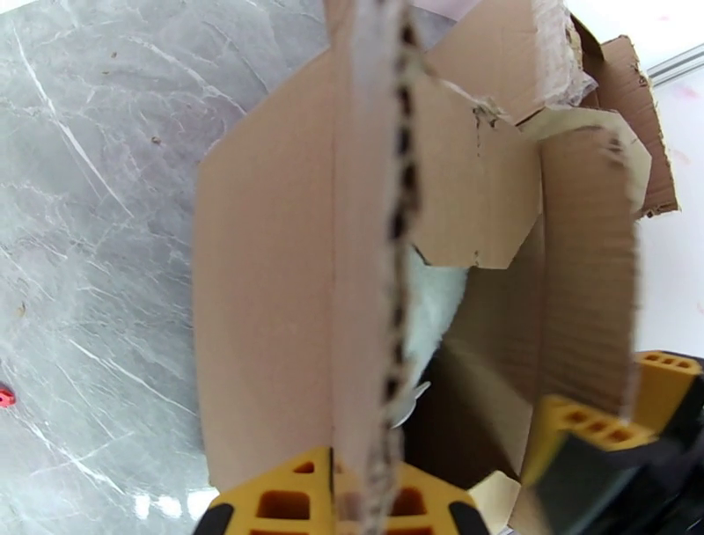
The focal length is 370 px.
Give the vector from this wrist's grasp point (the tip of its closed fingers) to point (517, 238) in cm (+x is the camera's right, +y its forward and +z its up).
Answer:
(7.3, 5.9, 6.5)

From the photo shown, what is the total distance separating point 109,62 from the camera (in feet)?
0.830

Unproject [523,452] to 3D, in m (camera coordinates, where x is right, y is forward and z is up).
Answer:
(0.091, 0.154, -0.090)

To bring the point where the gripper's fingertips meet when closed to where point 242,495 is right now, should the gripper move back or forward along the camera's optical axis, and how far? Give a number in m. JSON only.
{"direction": "back", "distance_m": 0.028}

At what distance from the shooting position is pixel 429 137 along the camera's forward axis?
0.369 ft

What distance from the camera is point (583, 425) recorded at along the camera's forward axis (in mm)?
109

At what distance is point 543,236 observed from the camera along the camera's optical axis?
160 millimetres

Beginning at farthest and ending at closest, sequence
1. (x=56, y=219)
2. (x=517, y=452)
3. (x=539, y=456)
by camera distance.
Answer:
(x=56, y=219) → (x=517, y=452) → (x=539, y=456)

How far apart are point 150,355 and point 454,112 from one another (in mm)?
260

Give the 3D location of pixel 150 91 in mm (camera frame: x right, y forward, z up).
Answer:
(-176, 269, 167)

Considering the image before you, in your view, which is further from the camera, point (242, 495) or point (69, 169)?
point (69, 169)

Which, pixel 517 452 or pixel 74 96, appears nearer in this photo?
pixel 517 452

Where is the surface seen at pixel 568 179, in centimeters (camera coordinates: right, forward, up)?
(10.6, 14.5, 4.5)

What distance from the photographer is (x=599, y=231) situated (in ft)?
0.429

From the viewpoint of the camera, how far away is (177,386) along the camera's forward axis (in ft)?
0.842

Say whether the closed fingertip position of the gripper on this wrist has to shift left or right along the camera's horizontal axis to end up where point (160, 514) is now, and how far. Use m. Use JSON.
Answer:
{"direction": "left", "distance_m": 0.161}

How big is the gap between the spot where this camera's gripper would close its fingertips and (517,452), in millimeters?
118

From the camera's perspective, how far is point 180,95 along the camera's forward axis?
0.279m

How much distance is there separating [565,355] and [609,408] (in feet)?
0.116

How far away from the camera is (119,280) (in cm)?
24.9

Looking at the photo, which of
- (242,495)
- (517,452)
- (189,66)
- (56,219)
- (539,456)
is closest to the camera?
(242,495)

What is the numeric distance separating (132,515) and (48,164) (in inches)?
12.40

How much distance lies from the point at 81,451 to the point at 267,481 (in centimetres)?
27.0

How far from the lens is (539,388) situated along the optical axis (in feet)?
0.509

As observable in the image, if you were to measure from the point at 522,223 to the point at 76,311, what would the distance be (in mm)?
307

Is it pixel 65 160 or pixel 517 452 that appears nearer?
pixel 517 452

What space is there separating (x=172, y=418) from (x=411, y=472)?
0.243 meters
